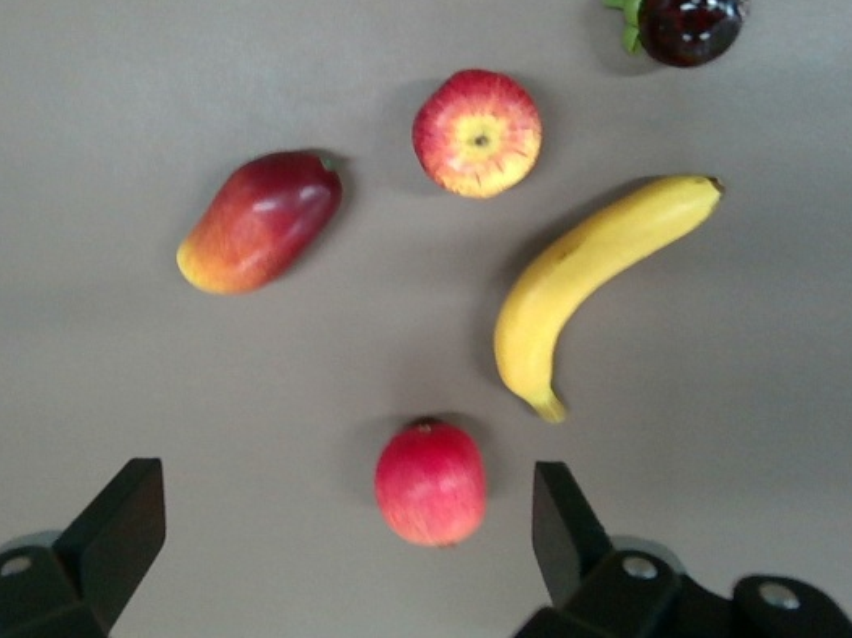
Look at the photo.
**Question:** How far does the plain red fruit sit to either side of the jaws, in cm? Format: JSON Use signs: + is right.
**Answer:** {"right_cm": 3.9}

**Question:** Teleop check — nudging the hand 50 centimeters forward, would it still be short of the plain red fruit? Format: JSON
**Answer:** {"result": false}

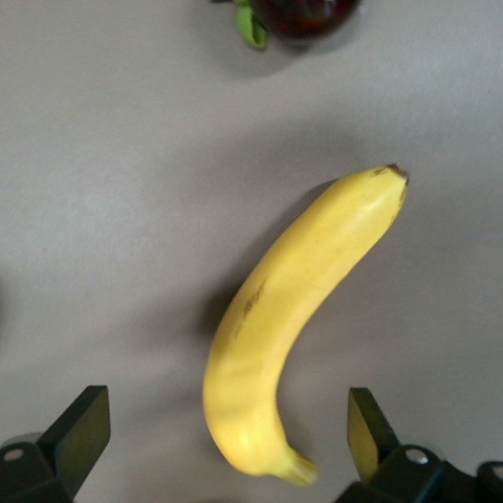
**Question:** How far does the banana at (282, 314) sit to either side of the jaws, in cm? Format: JSON Count right as positive.
**Answer:** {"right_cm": 2.4}

**Question:** Teleop check — nudging the hand 6 centimeters forward, would it still be short of the banana at (282, 314)? Format: JSON
**Answer:** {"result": false}

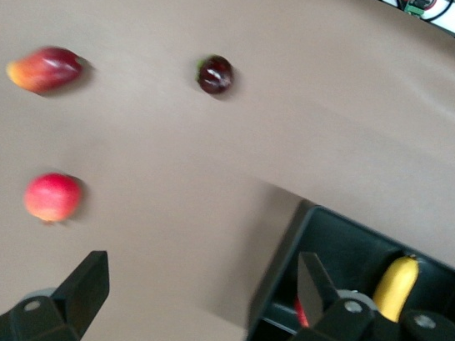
**Question:** How far does the round red fruit sit to either side of the jaws, in cm? Format: JSON Use signs: + is right.
**Answer:** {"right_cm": -25.9}

**Question:** Teleop check — nudging the hand 76 centimeters forward, would it still be short of the round red fruit? Format: JSON
**Answer:** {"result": false}

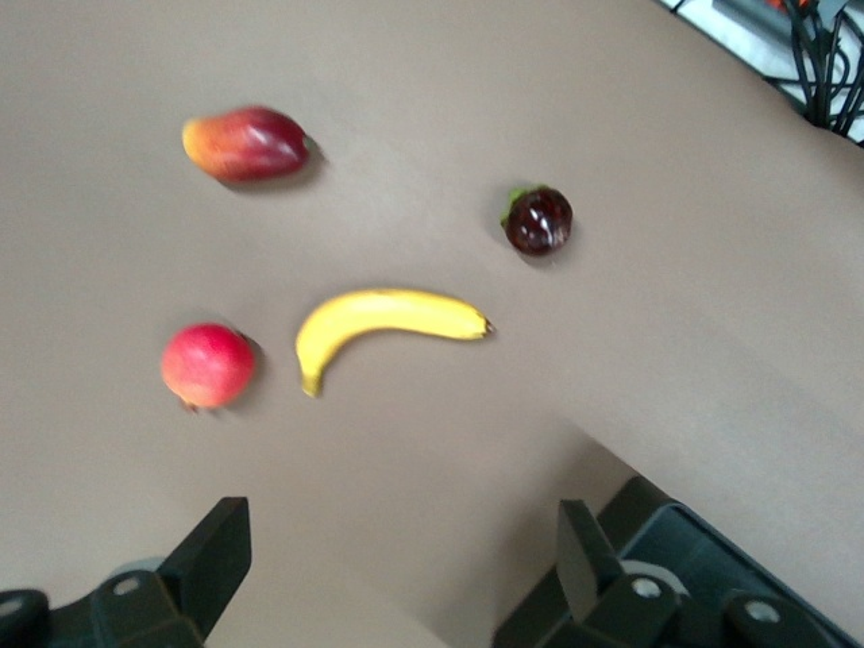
**Question:** How far does the plain red round fruit sit to either side of the jaws, in cm? Format: JSON Positive means right.
**Answer:** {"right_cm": -19.6}

**Question:** Teleop check — nudging the hand 50 centimeters forward, would it still be short of the plain red round fruit? Format: JSON
**Answer:** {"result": false}

